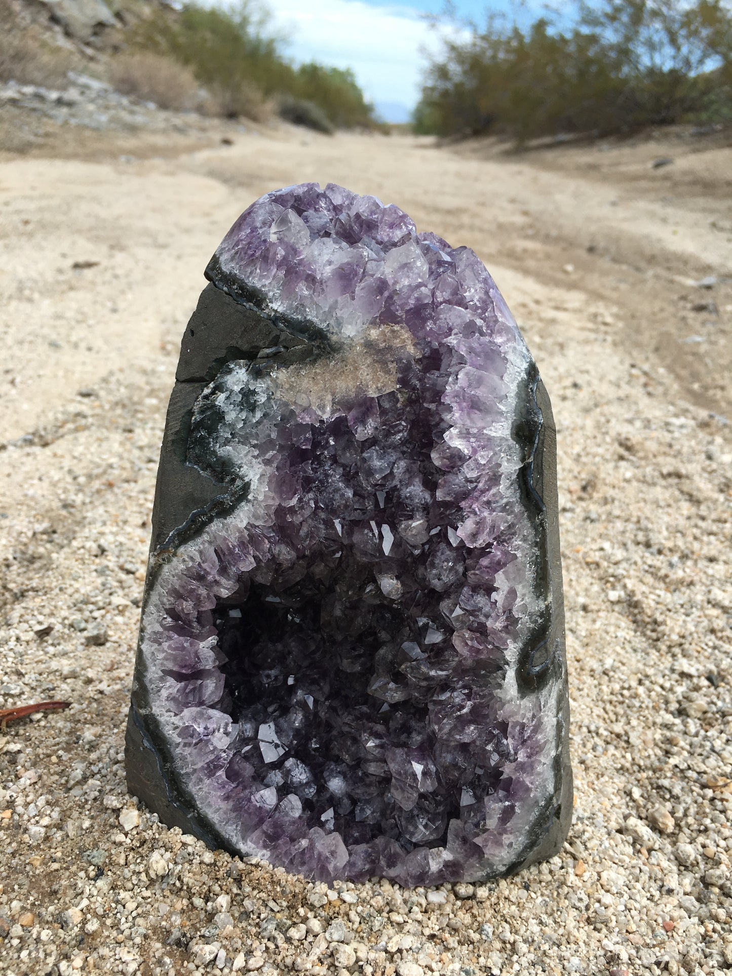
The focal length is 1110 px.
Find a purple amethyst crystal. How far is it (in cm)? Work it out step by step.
Position in the image: (352, 559)
Edge pixels: (338, 188), (367, 876)
Size in pixels = √((367 − 338)² + (876 − 188)²) = 689 px
Actual size ≈ 22.0 cm
Distance from the camera = focal length × actual size ÷ size in pixels = 1110 × 22.0 ÷ 689 = 35.4 cm
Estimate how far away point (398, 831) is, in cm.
36.8
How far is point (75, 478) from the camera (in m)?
0.49
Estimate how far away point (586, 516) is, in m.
0.50
